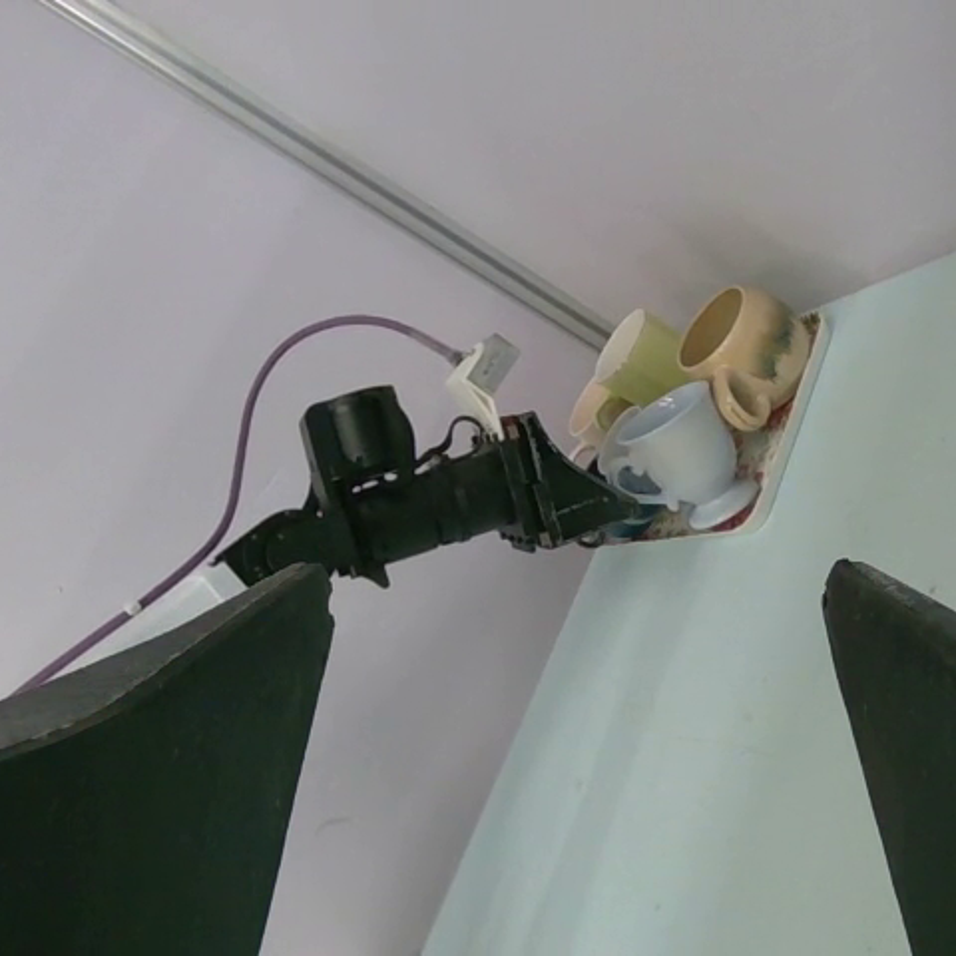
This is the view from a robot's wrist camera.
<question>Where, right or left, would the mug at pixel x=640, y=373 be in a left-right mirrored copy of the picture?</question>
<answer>Left</answer>
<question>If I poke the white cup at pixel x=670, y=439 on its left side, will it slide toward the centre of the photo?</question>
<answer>No</answer>
